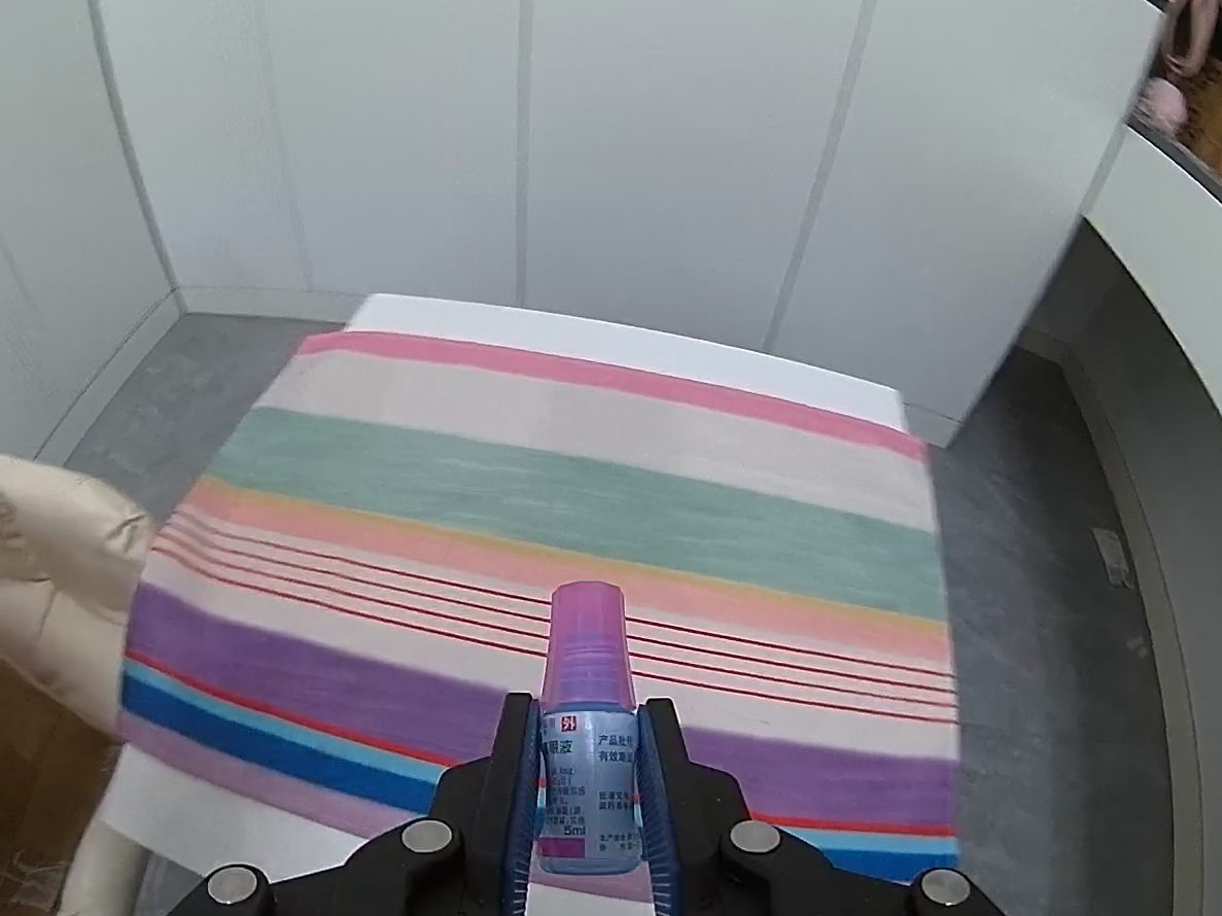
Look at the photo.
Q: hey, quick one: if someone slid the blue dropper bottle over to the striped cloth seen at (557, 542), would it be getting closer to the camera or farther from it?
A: farther
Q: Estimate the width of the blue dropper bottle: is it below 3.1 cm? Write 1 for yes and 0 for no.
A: 1
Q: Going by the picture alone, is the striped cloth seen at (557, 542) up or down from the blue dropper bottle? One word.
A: up
